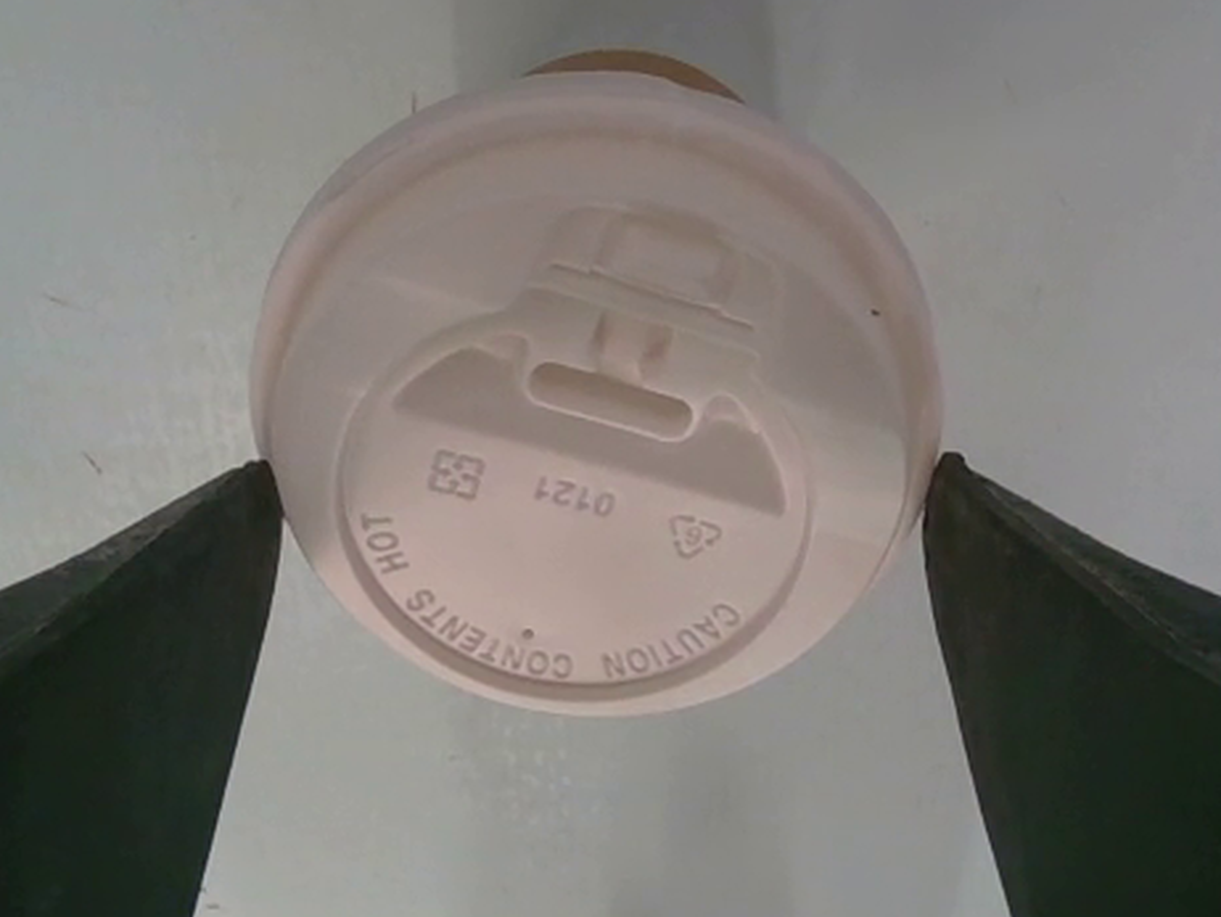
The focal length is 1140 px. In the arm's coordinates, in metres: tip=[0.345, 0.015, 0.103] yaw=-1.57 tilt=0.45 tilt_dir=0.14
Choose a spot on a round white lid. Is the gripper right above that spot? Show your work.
Round white lid: at (595, 387)
Where the gripper would land: (597, 488)
Error right in the picture ≈ 0.000 m
Error up in the picture ≈ 0.019 m
Picture right, in the arm's axes = (cos(yaw), sin(yaw)) = (cos(-1.57), sin(-1.57)) = (0.001, -1.000)
Picture up, in the arm's axes = (-sin(yaw), cos(yaw)) = (1.000, 0.001)
Move = error right * picture right + error up * picture up = 0.000 * (0.001, -1.000) + 0.019 * (1.000, 0.001) = (0.019, 0.000) m
Goal = tip + move = (0.345, 0.015) + (0.019, 0.000) = (0.364, 0.015) m
Distance to move = sqrt(0.019^2 + 0.000^2) = 0.019 m
Lined up (within 0.02 m)? 0.019 < 0.02, so yes
